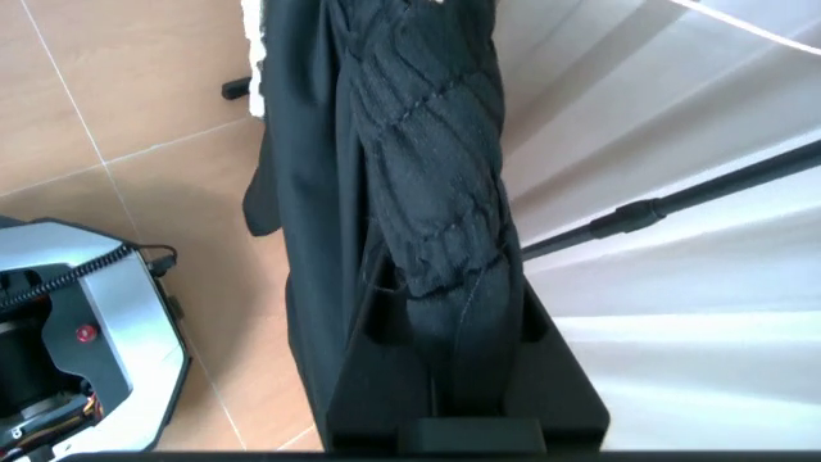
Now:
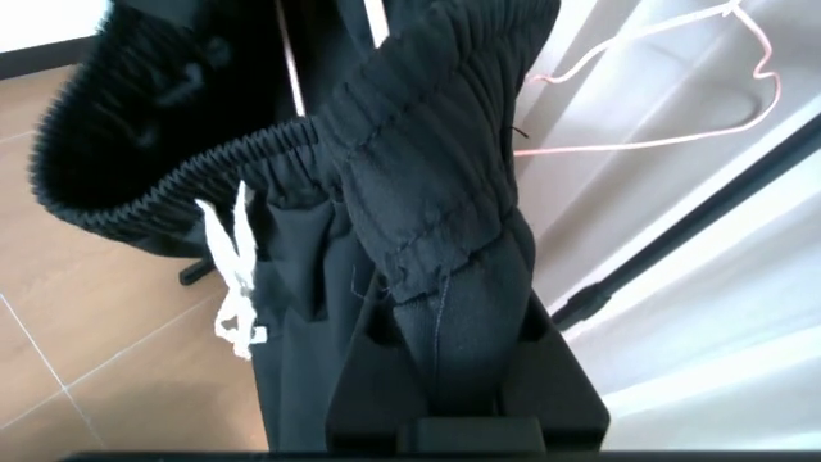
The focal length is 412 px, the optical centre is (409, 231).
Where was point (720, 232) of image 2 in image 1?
out of view
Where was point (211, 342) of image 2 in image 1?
[241, 161]
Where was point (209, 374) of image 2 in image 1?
[237, 190]
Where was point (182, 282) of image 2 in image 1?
[224, 95]
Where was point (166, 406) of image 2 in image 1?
[192, 207]
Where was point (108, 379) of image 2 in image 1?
[143, 167]
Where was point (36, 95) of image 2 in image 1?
out of view
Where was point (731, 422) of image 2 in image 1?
[721, 375]
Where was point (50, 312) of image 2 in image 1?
[95, 87]
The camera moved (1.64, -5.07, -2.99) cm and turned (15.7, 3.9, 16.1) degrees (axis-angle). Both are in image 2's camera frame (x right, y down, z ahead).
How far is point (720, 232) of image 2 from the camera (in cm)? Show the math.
Same point in image 1: out of view, so can't triangulate
Estimated depth ≈ 59.0 cm
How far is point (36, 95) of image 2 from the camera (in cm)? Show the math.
Same point in image 1: out of view, so can't triangulate
Estimated depth ≈ 141.5 cm
